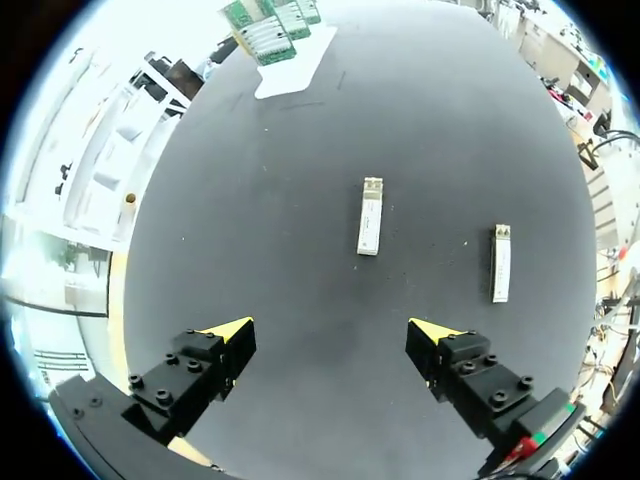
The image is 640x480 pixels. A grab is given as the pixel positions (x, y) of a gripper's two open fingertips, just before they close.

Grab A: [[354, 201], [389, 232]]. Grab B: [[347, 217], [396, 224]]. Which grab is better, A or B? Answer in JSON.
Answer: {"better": "B", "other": "slips"}

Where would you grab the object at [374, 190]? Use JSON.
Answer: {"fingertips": [[347, 215], [395, 218]]}

